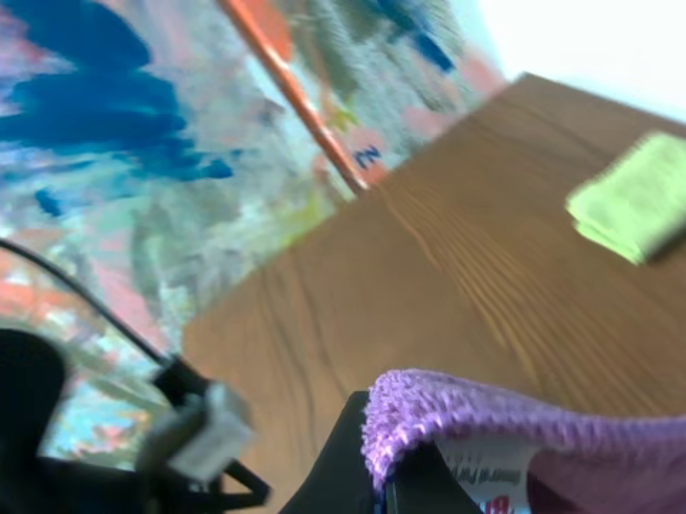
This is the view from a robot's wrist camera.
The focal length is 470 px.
Between the spot at x=130, y=136 and the spot at x=562, y=180, the one lying at greater depth is the spot at x=130, y=136.
The depth at the spot at x=519, y=277 is 0.540 m.
Measured from the camera, the spot at x=27, y=284 is 1.081 m away.
Measured point to point, the spot at x=135, y=119 and the spot at x=362, y=380 are 0.669 m apart.
The distance separating the spot at x=519, y=277 and the spot at x=312, y=380 is roughly 0.300 m.
